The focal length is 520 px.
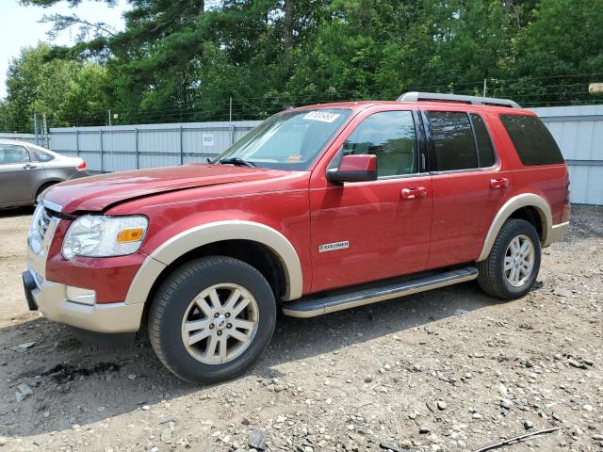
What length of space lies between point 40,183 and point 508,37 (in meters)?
12.9

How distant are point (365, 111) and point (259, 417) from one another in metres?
2.37

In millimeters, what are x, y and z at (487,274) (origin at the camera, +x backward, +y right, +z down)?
(-4906, 1758, 459)

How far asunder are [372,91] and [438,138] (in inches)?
499

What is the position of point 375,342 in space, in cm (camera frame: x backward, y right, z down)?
(-411, 59, 92)

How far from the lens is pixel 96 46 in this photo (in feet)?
90.2

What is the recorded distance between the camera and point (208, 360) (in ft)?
10.9

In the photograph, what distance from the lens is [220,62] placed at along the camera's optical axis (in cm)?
2198

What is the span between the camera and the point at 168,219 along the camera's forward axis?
10.2 feet

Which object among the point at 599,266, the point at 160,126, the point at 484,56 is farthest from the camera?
the point at 160,126

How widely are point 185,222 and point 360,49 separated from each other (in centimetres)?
1616

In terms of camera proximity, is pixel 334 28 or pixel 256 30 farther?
pixel 256 30

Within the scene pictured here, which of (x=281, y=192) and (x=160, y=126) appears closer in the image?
(x=281, y=192)

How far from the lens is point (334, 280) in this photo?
12.4 ft

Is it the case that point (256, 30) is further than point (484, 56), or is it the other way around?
point (256, 30)

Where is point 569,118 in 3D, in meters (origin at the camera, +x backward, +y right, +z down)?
(-9.70, 5.01, -2.01)

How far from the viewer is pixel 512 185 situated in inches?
192

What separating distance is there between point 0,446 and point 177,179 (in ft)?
5.97

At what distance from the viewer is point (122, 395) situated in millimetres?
3297

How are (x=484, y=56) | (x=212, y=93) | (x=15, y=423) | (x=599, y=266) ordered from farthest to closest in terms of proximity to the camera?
(x=212, y=93) > (x=484, y=56) > (x=599, y=266) > (x=15, y=423)

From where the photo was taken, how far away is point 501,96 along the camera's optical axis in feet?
43.7

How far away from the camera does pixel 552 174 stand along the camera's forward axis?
5.28 m

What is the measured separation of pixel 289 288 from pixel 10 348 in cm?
221
